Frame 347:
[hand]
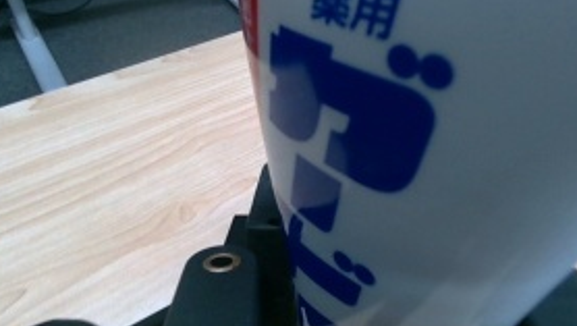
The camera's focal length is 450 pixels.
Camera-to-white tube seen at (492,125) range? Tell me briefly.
Estimated at 4.0 centimetres.
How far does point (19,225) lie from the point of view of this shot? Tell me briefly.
30.2 centimetres.
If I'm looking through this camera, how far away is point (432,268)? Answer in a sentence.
The depth is 5.5 centimetres.
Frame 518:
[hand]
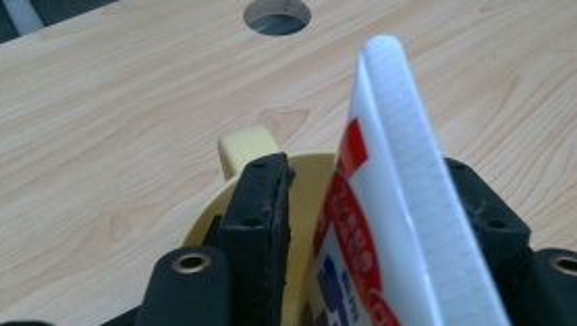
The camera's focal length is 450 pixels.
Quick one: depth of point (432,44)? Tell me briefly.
31.5 centimetres, roughly.
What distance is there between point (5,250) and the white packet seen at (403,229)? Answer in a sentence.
I get 23.3 centimetres.
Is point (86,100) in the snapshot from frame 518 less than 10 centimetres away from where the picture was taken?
No
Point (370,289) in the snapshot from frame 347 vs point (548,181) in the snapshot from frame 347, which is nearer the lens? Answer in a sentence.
Point (548,181) in the snapshot from frame 347 is closer.
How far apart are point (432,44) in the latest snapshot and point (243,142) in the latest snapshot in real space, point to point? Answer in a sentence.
It comes to 21.9 centimetres.
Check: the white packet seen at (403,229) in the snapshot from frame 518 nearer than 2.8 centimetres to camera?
No
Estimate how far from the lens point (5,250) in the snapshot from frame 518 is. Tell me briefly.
Roughly 22.2 centimetres from the viewpoint.
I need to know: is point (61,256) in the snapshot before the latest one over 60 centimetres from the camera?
No
